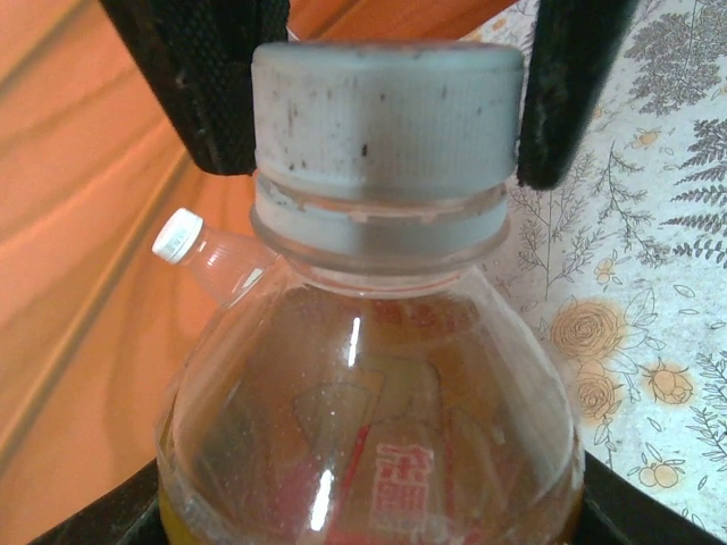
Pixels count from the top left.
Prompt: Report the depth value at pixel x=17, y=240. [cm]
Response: 48.0 cm

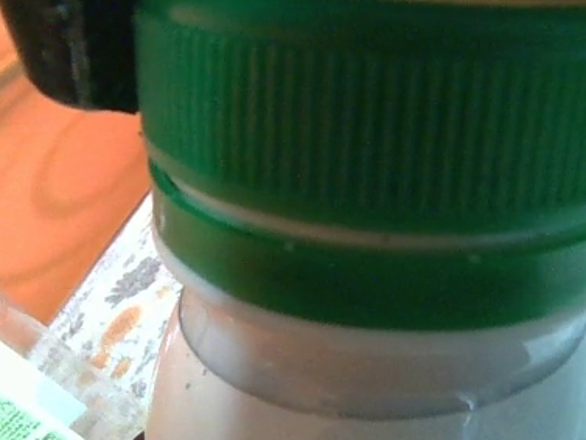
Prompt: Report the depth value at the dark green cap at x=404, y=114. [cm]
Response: 4.0 cm

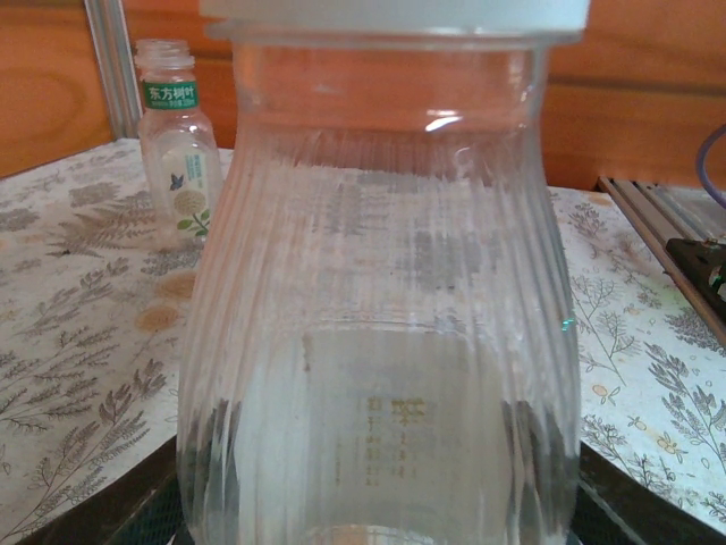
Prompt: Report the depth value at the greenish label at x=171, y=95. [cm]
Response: 32.5 cm

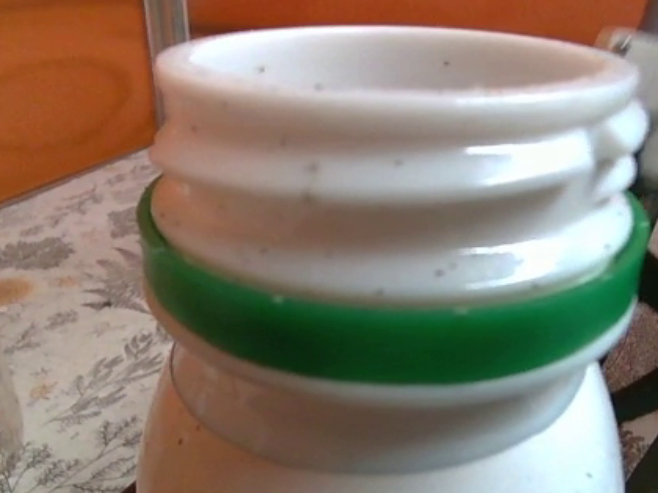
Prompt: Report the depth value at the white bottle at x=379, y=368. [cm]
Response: 5.1 cm

